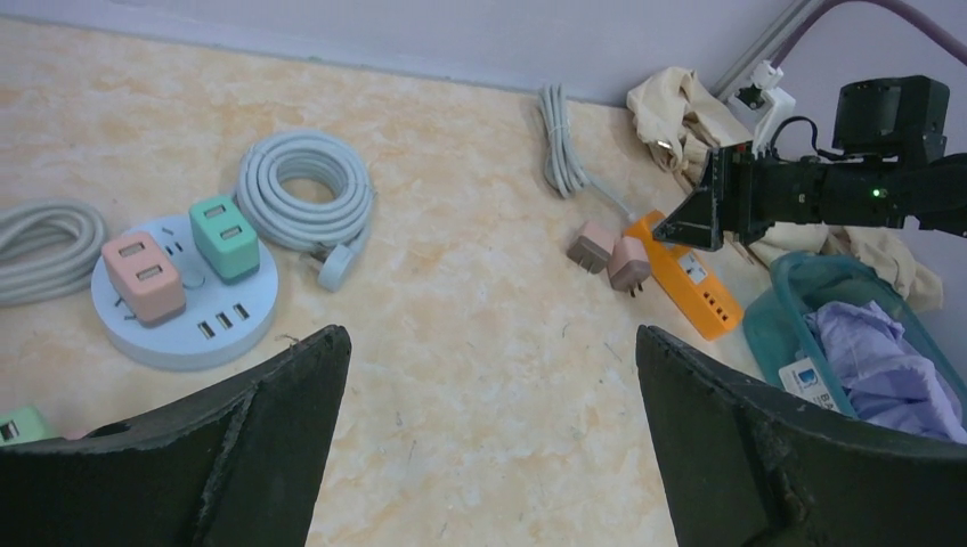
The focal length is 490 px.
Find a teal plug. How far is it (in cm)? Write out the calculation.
Pixel: (222, 233)
Edge pixels: (198, 203), (251, 274)
Size in pixels = √((251 − 198)² + (274 − 203)²) = 89 px
Physical size ≈ 5.5 cm
Depth = focal length × physical size ÷ size in pixels = 490 × 5.5 ÷ 89 = 30.3 cm
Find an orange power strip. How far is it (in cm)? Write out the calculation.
Pixel: (687, 278)
Edge pixels: (640, 220), (729, 331)
Size in pixels = √((729 − 640)² + (331 − 220)²) = 142 px
Physical size ≈ 15.5 cm
Depth = focal length × physical size ÷ size in pixels = 490 × 15.5 ÷ 142 = 53.5 cm
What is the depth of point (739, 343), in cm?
57.2
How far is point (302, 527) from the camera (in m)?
0.113
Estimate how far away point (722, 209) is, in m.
0.485
